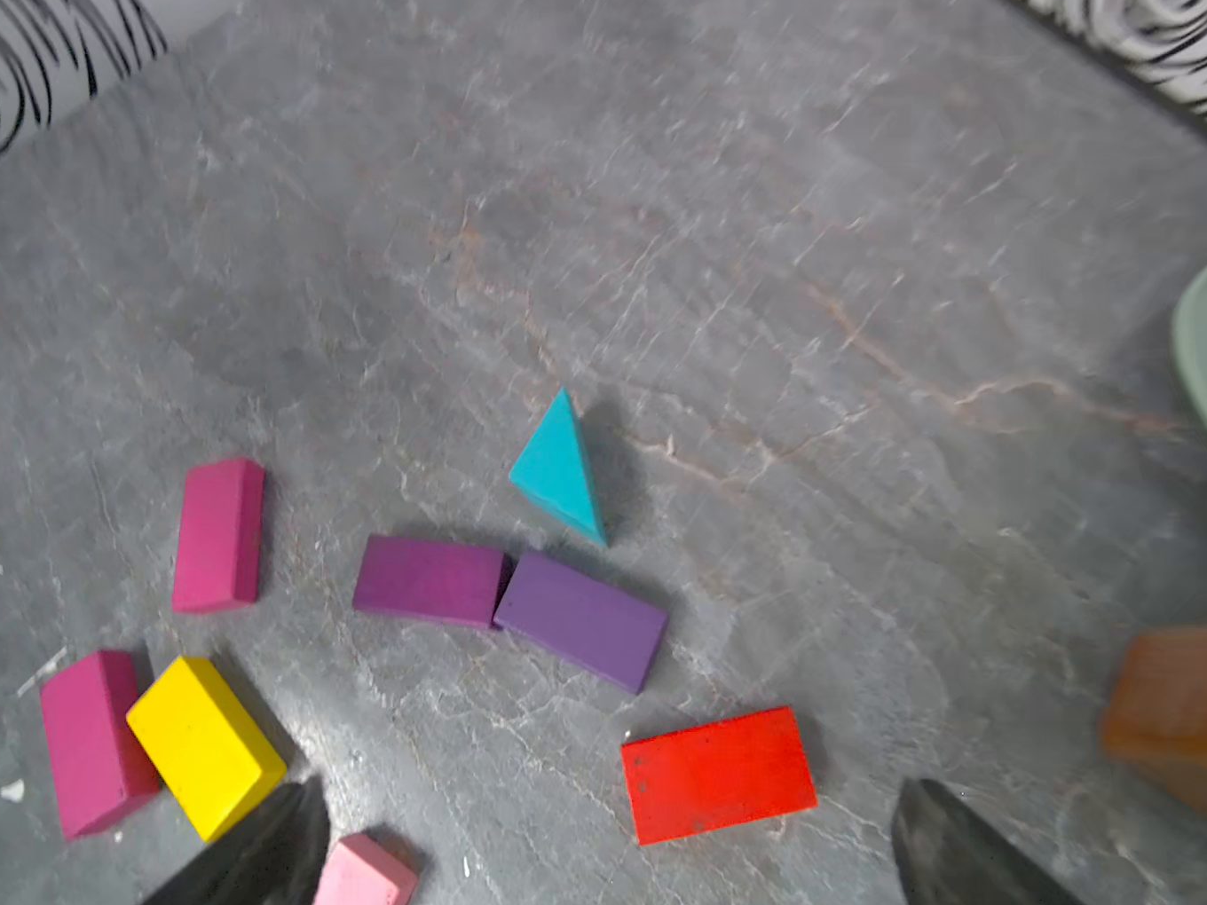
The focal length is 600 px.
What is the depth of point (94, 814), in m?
0.23
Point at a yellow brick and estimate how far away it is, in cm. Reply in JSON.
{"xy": [216, 759], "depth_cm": 22.5}
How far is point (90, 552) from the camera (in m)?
0.28
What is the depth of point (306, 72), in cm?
36.6
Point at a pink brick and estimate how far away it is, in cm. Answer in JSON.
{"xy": [216, 581], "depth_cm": 24.8}
